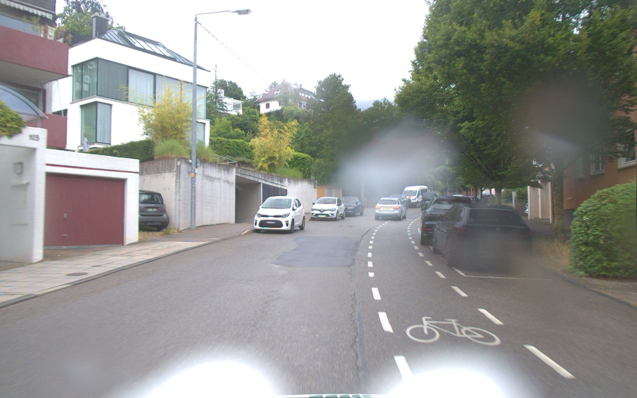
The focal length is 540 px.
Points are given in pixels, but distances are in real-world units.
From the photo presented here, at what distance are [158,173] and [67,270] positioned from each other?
468 inches

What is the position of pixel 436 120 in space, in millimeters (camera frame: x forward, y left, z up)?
(20112, -4237, 2705)

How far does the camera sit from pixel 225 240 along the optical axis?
18646mm

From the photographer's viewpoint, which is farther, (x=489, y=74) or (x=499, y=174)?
(x=499, y=174)

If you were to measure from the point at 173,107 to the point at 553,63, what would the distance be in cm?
1860

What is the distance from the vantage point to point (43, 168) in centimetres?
1226

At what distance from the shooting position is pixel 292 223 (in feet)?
73.0

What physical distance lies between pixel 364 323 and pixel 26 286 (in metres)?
5.83

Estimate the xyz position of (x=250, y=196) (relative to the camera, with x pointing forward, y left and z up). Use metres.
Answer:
(33.51, 4.56, -0.03)

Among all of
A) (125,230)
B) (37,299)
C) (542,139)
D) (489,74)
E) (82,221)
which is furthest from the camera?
(125,230)

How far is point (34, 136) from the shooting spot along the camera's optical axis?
466 inches

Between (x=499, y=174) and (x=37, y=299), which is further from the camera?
(x=499, y=174)

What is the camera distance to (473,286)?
9.99 metres

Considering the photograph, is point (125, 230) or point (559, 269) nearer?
point (559, 269)

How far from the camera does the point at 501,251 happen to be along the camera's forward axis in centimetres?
1178

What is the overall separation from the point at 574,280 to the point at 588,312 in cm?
312

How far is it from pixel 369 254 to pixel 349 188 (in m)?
54.8

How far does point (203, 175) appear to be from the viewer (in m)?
23.7

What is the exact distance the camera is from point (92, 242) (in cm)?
1653

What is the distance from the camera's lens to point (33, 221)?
12.2m

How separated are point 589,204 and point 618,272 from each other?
57.0 inches

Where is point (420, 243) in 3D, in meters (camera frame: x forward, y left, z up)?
(19.19, -3.47, -1.62)

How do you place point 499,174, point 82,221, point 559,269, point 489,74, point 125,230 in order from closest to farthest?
point 559,269 < point 489,74 < point 82,221 < point 125,230 < point 499,174
